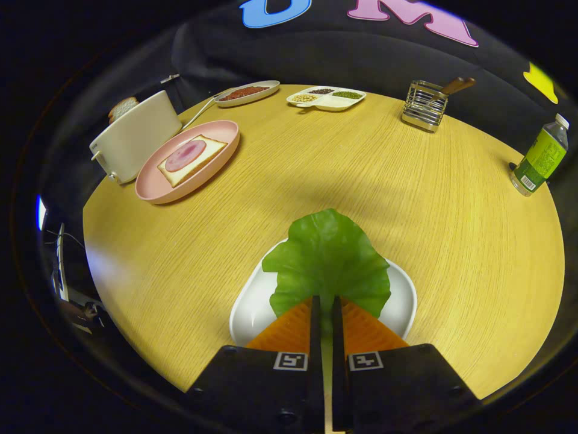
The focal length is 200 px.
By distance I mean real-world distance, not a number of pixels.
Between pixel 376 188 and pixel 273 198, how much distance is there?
0.410 feet

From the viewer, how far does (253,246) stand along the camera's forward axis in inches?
8.17

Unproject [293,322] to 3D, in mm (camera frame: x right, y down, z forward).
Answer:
(0, 72, 104)

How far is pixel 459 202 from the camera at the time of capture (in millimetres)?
179

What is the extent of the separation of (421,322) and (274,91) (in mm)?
651

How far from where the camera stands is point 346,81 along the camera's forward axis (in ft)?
1.444

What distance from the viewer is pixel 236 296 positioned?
0.586 ft

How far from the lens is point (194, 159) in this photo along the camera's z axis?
282 millimetres

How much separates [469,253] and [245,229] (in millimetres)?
256

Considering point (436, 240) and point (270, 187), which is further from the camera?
point (270, 187)

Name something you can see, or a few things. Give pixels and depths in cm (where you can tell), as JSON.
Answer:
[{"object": "white tray", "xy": [402, 301], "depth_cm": 13.4}, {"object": "green leaf", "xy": [327, 262]}]

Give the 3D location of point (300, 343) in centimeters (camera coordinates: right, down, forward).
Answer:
(0.2, 7.2, 8.0)

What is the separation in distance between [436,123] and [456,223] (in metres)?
0.235

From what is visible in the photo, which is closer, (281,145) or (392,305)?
(392,305)

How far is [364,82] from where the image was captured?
41.2cm

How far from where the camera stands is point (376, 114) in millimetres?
317

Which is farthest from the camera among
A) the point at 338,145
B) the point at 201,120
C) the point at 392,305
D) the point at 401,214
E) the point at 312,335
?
the point at 201,120

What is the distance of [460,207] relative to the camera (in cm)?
17.5
